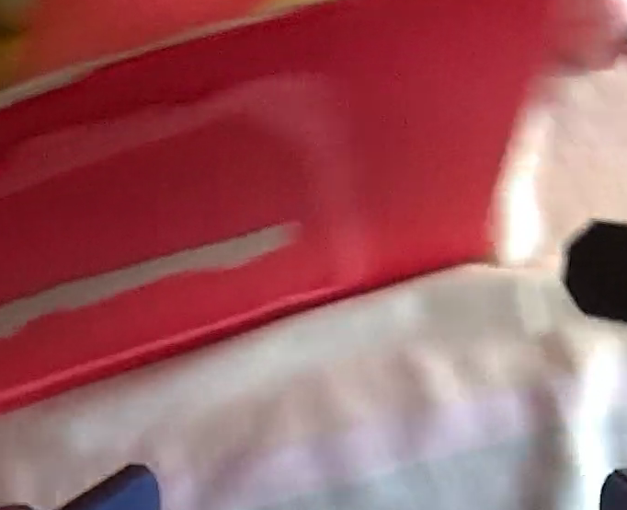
* **the red box @ 145,247 camera range:** 16 cm
* **real distance the red box @ 145,247 to the surface at 465,504:** 12 cm
* **measured depth of the surface at 132,369:** 22 cm
* **the surface at 587,88 camera range:** 26 cm
